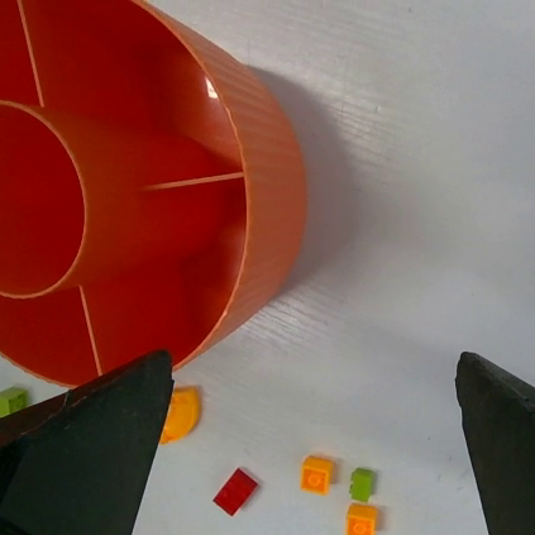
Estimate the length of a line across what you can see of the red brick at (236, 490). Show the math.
Physical span ≈ 2.6 cm
Opposite edges: (223, 509), (249, 475)
Span in the image = √((249 − 223)² + (509 − 475)²) = 43 px
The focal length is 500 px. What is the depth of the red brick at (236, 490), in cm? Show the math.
Distance = focal length × physical span ÷ span in the image = 500 × 2.6 ÷ 43 = 30.2 cm
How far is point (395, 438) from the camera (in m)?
0.270
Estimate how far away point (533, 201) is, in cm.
22.8
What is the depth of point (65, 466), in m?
0.091
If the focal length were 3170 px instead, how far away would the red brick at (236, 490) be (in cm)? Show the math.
Distance = focal length × physical span ÷ span in the image = 3170 × 2.6 ÷ 43 = 191.7 cm
